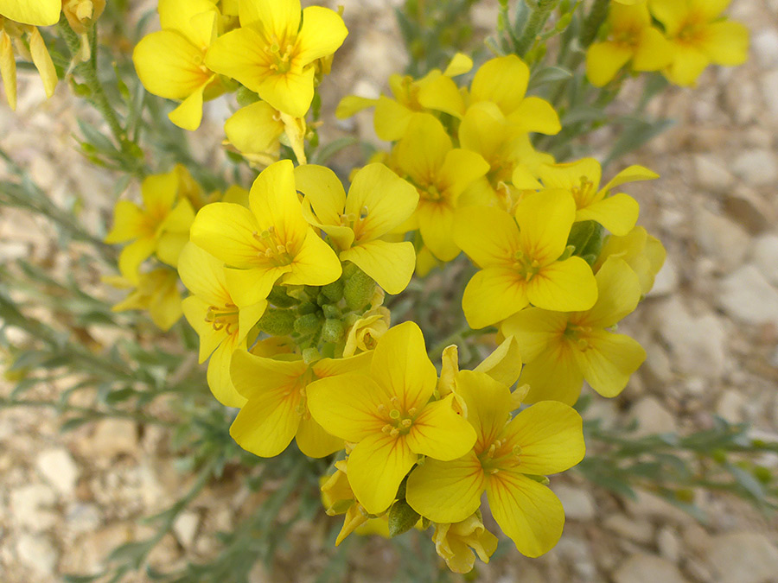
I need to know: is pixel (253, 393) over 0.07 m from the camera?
Yes
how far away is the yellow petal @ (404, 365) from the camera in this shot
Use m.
It's 0.087 m away.
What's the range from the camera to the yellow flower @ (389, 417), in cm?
I'd estimate 8.8 cm.
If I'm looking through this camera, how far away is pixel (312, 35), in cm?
Roughly 9.7 cm from the viewpoint.
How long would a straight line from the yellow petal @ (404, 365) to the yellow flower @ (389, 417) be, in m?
It comes to 0.006 m.
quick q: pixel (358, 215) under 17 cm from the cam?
Yes
